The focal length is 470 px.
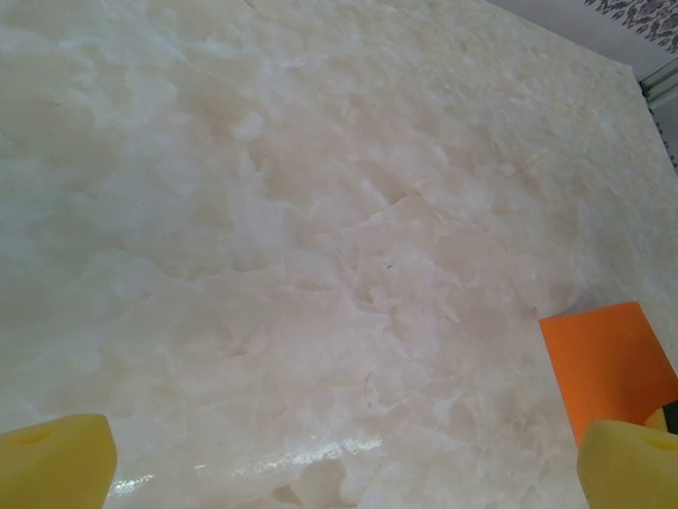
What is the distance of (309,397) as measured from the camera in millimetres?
239

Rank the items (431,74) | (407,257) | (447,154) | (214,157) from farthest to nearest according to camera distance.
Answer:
(431,74) → (447,154) → (407,257) → (214,157)

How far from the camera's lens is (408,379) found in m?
0.275

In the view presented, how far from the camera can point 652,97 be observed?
719 mm

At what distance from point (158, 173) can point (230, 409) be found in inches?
4.88

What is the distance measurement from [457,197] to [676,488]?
306 millimetres

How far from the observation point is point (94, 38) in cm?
25.3

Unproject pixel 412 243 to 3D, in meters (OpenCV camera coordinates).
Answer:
(0.050, -0.008, 0.318)

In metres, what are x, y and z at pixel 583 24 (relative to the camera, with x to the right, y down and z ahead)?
(0.307, -0.288, 0.590)

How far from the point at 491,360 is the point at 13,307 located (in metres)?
0.271

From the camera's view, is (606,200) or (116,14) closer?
(116,14)

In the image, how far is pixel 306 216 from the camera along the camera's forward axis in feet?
0.920

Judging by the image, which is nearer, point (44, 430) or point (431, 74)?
point (44, 430)

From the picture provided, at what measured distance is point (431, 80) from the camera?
15.71 inches

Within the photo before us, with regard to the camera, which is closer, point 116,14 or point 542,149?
point 116,14

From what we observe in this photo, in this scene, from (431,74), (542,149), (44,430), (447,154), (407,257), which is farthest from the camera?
(542,149)

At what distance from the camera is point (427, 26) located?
0.428 metres

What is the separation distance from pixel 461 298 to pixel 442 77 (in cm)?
20.4

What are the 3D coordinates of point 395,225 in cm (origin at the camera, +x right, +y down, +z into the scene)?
(3.8, -1.9, 31.6)

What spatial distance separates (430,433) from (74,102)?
0.259 m

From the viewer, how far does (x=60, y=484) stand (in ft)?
0.254

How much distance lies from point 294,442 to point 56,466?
0.162 m

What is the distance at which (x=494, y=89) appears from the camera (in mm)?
449
